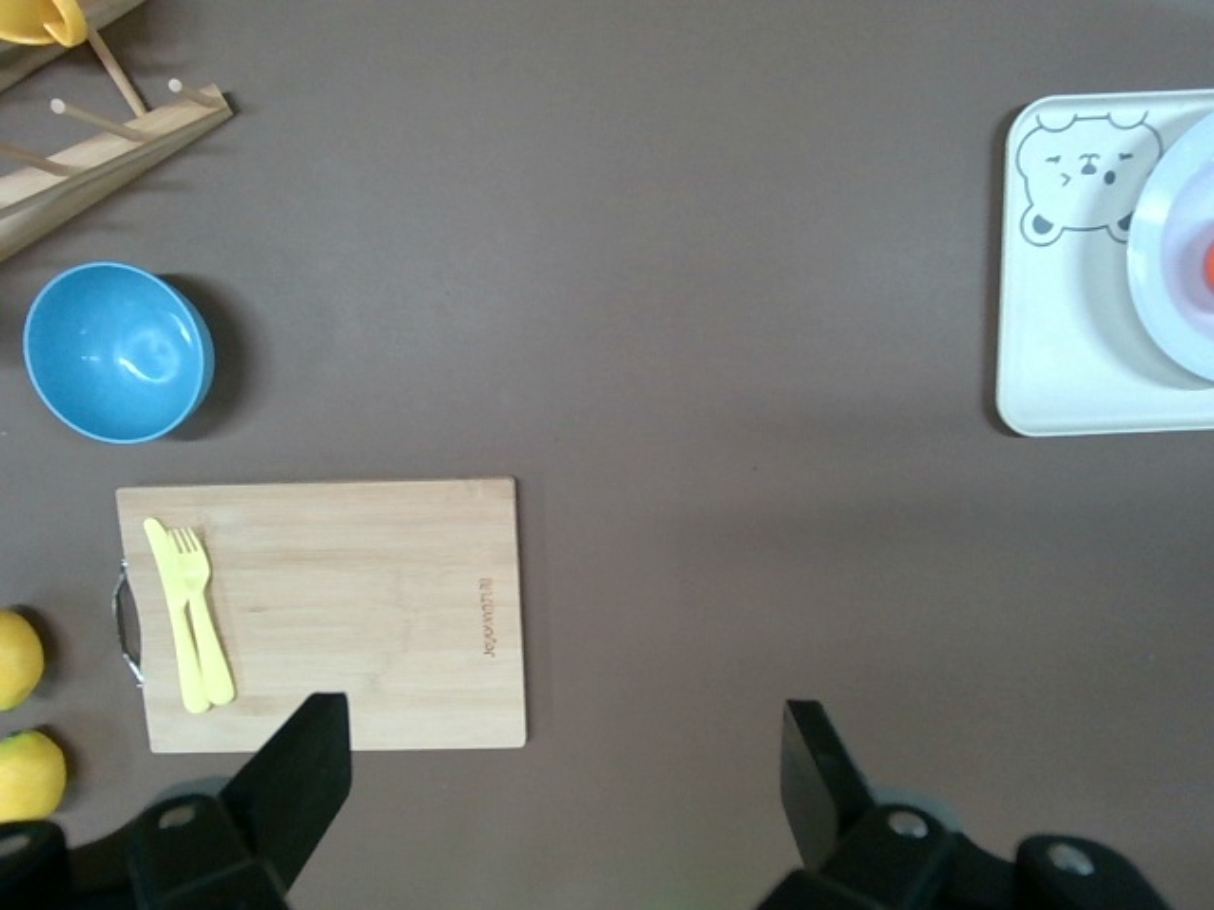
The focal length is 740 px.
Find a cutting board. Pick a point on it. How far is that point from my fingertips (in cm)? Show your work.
Where the fingertips would meet: pixel (566, 740), depth ≈ 16.4 cm
Cutting board: pixel (372, 592), depth ≈ 61.5 cm
Forward = object depth − fingertip depth = 61.5 − 16.4 = 45.1 cm
Right of the fingertips ≈ -19.1 cm
Down from the fingertips ≈ 4.6 cm
Distance = √(forward² + right² + down²) = √(45.1² + (-19.1)² + 4.6²) = 49.2 cm
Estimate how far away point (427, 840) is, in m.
0.664
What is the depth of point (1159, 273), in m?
0.589
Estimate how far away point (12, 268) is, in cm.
58.5
